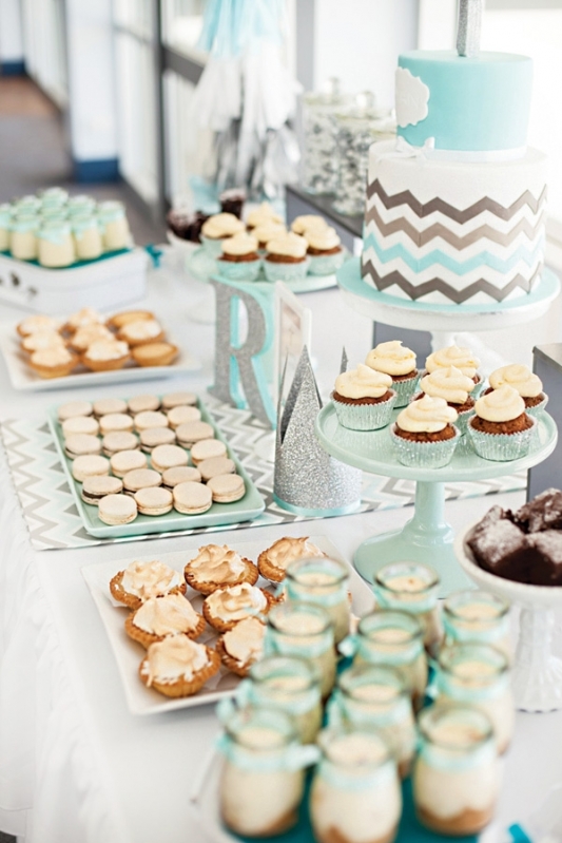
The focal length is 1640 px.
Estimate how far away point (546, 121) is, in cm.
238.0
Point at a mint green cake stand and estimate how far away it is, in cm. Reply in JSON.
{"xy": [428, 493], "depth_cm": 169.0}
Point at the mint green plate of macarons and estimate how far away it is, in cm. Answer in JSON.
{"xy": [173, 515], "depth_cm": 178.0}
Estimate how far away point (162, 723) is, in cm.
146.3
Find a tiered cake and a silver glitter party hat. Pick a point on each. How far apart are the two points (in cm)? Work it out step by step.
Tiered cake: pixel (457, 184), depth ≈ 164.6 cm
Silver glitter party hat: pixel (307, 454), depth ≈ 176.8 cm
Difference across the image ≈ 31.1 cm
Depth difference = 176.8 - 164.6 = 12.2 cm
Total distance = sqrt(difference across the image^2 + depth difference^2) = sqrt(31.1^2 + 12.2^2) = 33.4 cm
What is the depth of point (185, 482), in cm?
181.9
